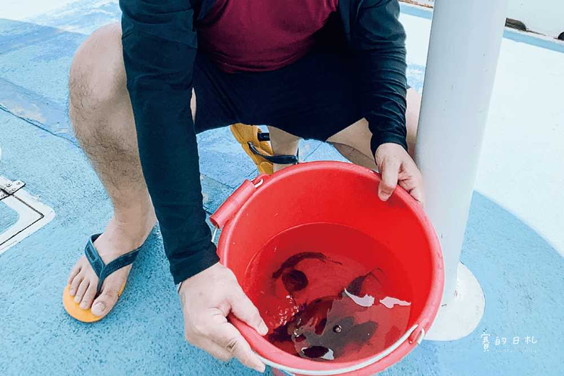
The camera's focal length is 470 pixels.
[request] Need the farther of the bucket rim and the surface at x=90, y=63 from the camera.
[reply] the surface at x=90, y=63
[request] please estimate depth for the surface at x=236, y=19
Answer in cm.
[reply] 79.2 cm
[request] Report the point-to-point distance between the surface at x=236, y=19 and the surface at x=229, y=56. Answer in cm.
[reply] 9.2 cm
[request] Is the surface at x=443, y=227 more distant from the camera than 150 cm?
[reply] no
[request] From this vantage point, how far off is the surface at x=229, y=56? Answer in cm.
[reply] 87.3 cm
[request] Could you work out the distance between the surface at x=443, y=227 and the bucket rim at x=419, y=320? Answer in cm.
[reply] 24.7 cm
